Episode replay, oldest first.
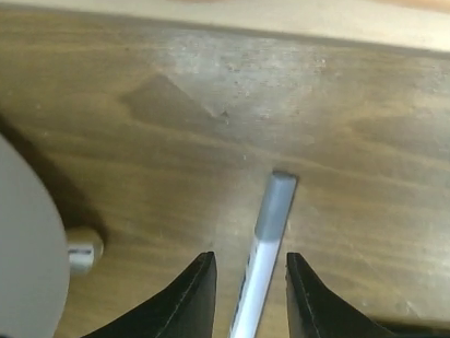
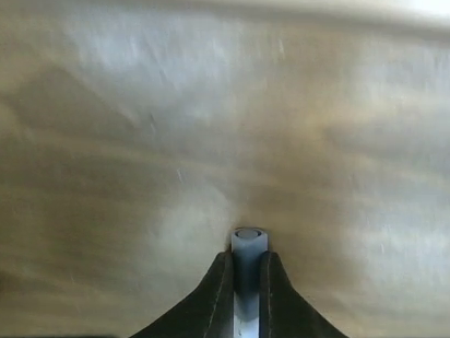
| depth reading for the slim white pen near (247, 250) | 13.8 cm. |
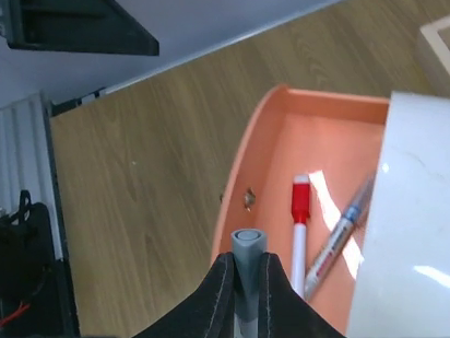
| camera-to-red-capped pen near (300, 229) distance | 29.1 cm. |
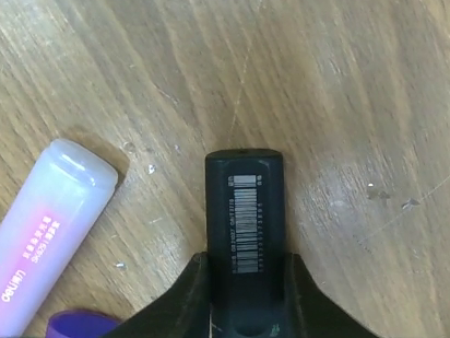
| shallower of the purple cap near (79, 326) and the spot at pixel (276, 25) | The spot at pixel (276, 25). |
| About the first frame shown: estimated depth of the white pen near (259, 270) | 19.8 cm. |
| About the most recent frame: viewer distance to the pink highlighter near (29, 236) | 13.7 cm. |
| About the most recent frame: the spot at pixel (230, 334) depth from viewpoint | 12.9 cm. |
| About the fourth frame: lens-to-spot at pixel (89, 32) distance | 13.1 cm. |
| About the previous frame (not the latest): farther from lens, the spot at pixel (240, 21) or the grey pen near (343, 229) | The spot at pixel (240, 21). |
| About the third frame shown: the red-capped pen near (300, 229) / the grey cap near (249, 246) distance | 16.2 cm. |
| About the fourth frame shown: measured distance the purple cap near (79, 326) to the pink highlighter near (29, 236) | 3.7 cm. |
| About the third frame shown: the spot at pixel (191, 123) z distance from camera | 60.0 cm. |
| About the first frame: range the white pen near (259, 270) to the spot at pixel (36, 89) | 14.1 cm. |
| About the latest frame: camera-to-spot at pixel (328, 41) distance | 12.8 cm. |
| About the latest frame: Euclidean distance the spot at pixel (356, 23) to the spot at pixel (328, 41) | 0.9 cm. |
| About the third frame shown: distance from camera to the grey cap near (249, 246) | 13.6 cm. |
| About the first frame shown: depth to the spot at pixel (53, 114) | 22.5 cm. |
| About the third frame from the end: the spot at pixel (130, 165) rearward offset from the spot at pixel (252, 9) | 2.1 cm. |
